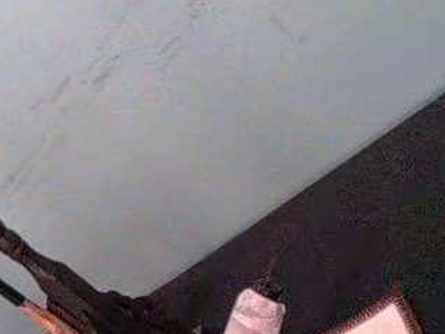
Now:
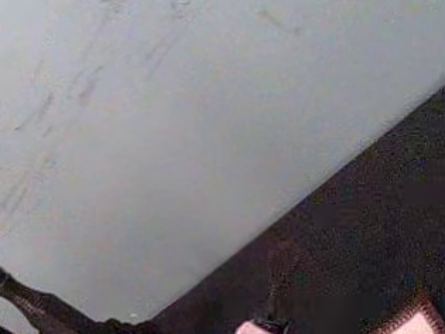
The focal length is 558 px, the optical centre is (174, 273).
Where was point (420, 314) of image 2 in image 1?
[393, 305]
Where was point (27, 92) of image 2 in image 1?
[45, 73]
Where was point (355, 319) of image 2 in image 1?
[335, 307]
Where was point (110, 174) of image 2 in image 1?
[117, 157]
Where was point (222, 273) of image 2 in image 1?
[214, 259]
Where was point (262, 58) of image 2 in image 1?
[269, 60]
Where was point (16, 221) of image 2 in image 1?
[22, 194]
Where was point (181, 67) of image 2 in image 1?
[193, 62]
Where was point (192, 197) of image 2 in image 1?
[192, 185]
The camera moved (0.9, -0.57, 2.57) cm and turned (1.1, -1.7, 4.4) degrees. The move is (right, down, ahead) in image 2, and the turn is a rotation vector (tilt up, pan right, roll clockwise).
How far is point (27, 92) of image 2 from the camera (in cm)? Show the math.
In image 1: (45, 73)
Lens distortion: small
With the camera's turn undone = (45, 73) rotated by (-1.1, 1.7, -4.4) degrees = (49, 96)
Parallax in x = 49 - 27 = 22 px
Pixels from centre = 49 - 174 = -125 px
Depth = (focal length * move right - pixels from centre * move ahead) / parallax = (558 * 0.9 - (-125) * 2.57) / 22 = (502.2 - (-321.25)) / 22 = 823.45 / 22 = 37.4 cm
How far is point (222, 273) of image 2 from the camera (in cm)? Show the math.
In image 1: (214, 259)
Lens distortion: small
With the camera's turn undone = (214, 259) rotated by (-1.1, 1.7, -4.4) degrees = (230, 266)
Parallax in x = 230 - 222 = 8 px, too small to triangulate
Depth ~ 43.9 cm
